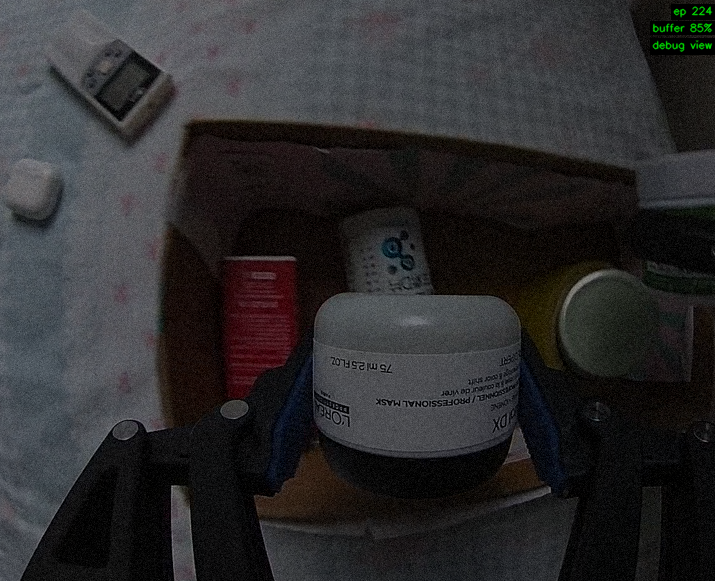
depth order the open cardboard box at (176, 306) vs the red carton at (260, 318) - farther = The red carton.
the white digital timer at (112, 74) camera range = 24.5 cm.
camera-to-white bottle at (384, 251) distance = 22.1 cm.
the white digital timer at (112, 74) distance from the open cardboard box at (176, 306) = 24.1 cm.
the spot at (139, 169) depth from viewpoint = 26.5 cm.
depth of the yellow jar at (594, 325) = 19.1 cm.
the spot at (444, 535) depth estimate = 27.1 cm.
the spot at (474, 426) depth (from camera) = 8.8 cm.
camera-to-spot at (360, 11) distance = 28.7 cm.
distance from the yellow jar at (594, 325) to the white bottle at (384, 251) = 12.9 cm.
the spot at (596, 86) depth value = 31.6 cm.
